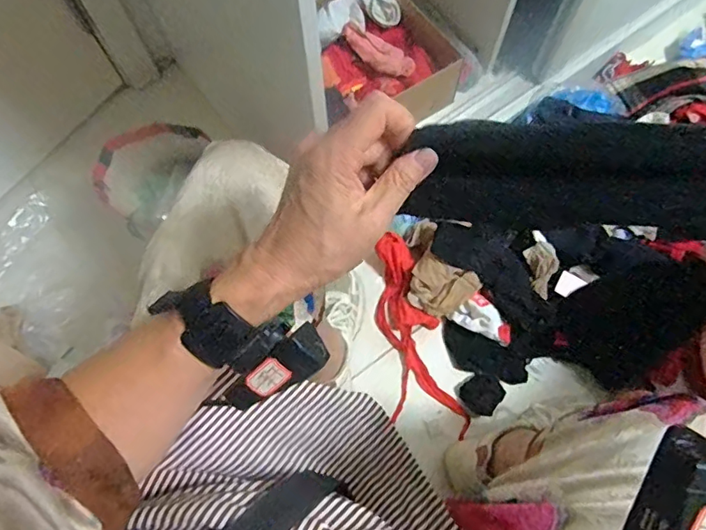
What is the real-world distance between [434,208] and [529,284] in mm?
631

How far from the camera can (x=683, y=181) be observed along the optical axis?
250 millimetres

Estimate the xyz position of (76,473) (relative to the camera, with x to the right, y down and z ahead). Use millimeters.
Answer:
(-154, 116, 285)

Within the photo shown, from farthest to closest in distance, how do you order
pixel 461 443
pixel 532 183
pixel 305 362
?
pixel 461 443 → pixel 305 362 → pixel 532 183

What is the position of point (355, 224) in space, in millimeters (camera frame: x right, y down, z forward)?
(2, -24, 295)

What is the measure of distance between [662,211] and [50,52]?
1.111m

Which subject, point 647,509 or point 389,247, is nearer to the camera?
point 647,509

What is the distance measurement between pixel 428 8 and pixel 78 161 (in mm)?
796

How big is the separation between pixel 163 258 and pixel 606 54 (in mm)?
1040

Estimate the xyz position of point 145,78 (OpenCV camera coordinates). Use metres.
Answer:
(-0.461, -0.414, 1.135)

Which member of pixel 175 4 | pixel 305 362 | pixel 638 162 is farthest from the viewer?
pixel 175 4

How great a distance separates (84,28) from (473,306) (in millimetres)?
925

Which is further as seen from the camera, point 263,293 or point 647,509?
point 263,293

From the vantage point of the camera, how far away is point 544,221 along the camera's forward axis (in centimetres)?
29.2

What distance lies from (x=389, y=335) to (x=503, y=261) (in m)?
0.235

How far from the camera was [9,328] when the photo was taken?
89.8cm

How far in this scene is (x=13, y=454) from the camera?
268 mm

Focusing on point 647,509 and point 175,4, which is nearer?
point 647,509

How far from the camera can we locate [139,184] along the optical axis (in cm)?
81.9

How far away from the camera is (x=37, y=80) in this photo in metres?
1.007

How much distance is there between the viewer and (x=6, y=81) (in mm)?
969

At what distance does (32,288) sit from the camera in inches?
36.50

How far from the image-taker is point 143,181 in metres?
0.821
